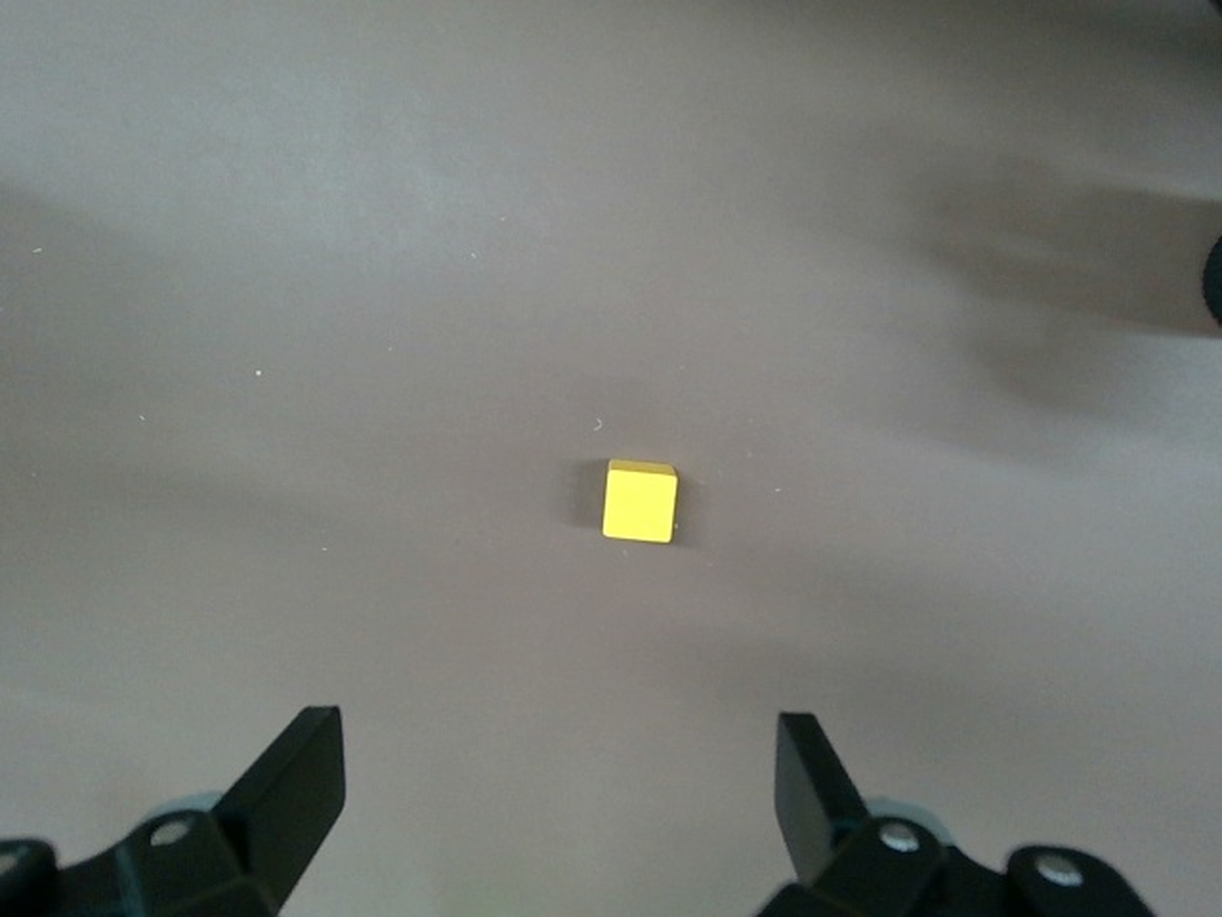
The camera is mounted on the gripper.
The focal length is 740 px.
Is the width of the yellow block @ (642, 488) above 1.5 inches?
Yes.
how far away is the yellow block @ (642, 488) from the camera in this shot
Approx. 53.0 centimeters.
